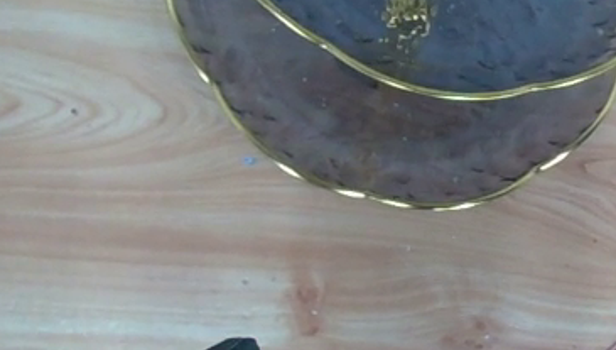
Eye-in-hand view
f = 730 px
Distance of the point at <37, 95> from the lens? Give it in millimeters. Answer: 402
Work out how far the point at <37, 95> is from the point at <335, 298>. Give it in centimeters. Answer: 17.6
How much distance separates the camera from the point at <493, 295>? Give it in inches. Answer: 15.0
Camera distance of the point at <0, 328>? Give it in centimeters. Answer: 37.7
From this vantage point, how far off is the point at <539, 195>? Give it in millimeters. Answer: 395
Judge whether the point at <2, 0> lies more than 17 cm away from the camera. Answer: Yep.
